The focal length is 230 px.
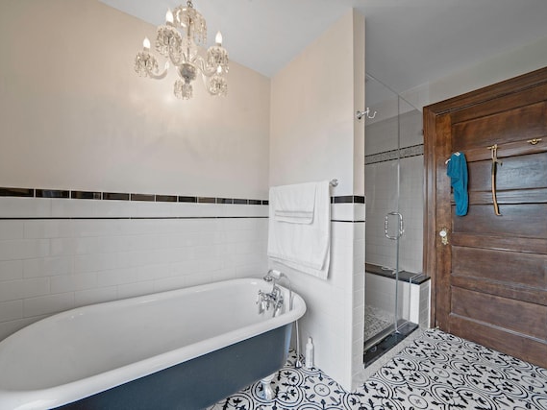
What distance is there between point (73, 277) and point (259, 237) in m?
1.31

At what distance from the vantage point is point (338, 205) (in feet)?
5.12

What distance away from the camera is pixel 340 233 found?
1542 mm

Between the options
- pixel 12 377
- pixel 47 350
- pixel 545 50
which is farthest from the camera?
pixel 545 50

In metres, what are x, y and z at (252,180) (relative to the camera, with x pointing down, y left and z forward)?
(-0.23, 0.19, 2.12)

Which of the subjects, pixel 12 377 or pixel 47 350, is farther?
pixel 47 350

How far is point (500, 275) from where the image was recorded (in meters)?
1.82

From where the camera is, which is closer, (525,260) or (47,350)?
(47,350)

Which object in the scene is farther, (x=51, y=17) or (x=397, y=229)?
(x=397, y=229)

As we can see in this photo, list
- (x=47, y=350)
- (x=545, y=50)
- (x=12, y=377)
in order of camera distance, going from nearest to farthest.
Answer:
(x=12, y=377) < (x=47, y=350) < (x=545, y=50)

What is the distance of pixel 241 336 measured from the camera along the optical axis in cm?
115

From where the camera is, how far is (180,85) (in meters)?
1.34

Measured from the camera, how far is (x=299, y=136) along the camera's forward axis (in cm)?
190

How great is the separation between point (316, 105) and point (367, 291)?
186 cm

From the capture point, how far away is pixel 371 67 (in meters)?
2.14

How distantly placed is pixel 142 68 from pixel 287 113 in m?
1.16

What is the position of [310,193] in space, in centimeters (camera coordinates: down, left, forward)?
(-8, -26, 168)

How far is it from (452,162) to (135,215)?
2.61 m

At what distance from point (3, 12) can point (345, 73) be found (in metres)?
1.93

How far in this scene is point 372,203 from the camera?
87.3 inches

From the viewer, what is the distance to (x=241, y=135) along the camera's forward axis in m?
2.07

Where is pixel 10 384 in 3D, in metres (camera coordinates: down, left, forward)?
(0.70, 1.03, 0.91)

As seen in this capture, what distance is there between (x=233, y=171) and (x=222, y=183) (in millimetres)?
150
